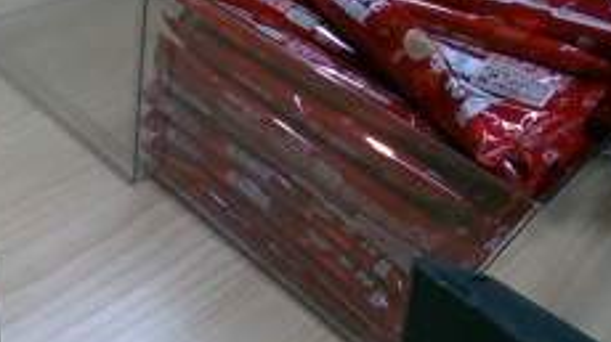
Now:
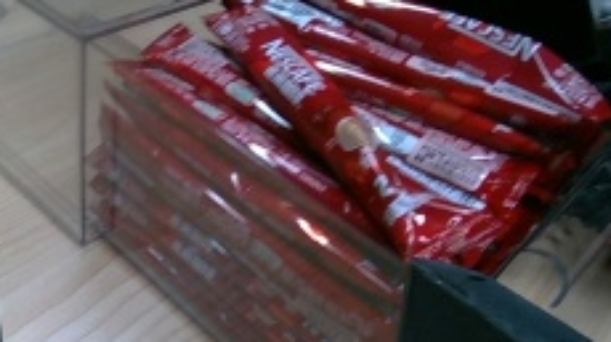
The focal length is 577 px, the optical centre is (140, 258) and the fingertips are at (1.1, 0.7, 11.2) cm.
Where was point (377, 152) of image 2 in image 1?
[446, 62]
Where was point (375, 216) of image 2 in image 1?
[444, 122]
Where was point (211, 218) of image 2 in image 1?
[270, 141]
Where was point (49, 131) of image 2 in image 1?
[99, 77]
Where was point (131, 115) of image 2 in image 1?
[189, 44]
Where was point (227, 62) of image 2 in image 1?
out of view
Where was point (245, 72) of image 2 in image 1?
[305, 0]
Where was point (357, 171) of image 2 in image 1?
[426, 77]
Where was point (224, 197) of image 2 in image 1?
[284, 119]
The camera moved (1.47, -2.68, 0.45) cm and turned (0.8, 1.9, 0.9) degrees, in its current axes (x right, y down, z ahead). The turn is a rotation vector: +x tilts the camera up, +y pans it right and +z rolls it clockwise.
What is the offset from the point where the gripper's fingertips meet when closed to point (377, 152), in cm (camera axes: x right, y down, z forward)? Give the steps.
Same point in image 1: (446, 62)
Lens distortion: small
Corrected for the turn = (446, 62) rotated by (-0.8, -1.9, -0.9) degrees = (418, 70)
Disparity in y = 70 - 152 = -82 px
Pixels from centre = 70 - 258 = -188 px
Depth = (focal length * move down - pixels from centre * move ahead) / disparity = (577 * (-2.68) - (-188) * 0.45) / (-82) = (-1546.36 - (-84.6)) / (-82) = -1461.76 / (-82) = 17.8 cm
Right of the camera = (x - centre x) * depth / focal length = (377 - 140) * 17.8 / 577 = 7.3 cm
Down from the camera = (y - centre y) * depth / focal length = (152 - 258) * 17.8 / 577 = -3.3 cm
Offset = (right, down, depth) - fingertips = (7.3, -3.3, 17.8) - (1.1, 0.7, 11.2) = (6.2, -4.0, 6.6) cm
Between the fingers? no
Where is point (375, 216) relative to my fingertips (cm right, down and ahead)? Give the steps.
Same point in image 1: (444, 122)
Lens distortion: small
Corrected for the turn = (444, 122) rotated by (-0.8, -1.9, -0.9) degrees = (417, 128)
Disparity in y = 128 - 216 = -88 px
Pixels from centre = 128 - 258 = -130 px
Depth = (focal length * move down - pixels from centre * move ahead) / disparity = (577 * (-2.68) - (-130) * 0.45) / (-88) = (-1546.36 - (-58.5)) / (-88) = -1487.86 / (-88) = 16.9 cm
Right of the camera = (x - centre x) * depth / focal length = (375 - 140) * 16.9 / 577 = 6.9 cm
Down from the camera = (y - centre y) * depth / focal length = (216 - 258) * 16.9 / 577 = -1.2 cm
Offset = (right, down, depth) - fingertips = (6.9, -1.2, 16.9) - (1.1, 0.7, 11.2) = (5.8, -1.9, 5.7) cm
Between the fingers? no
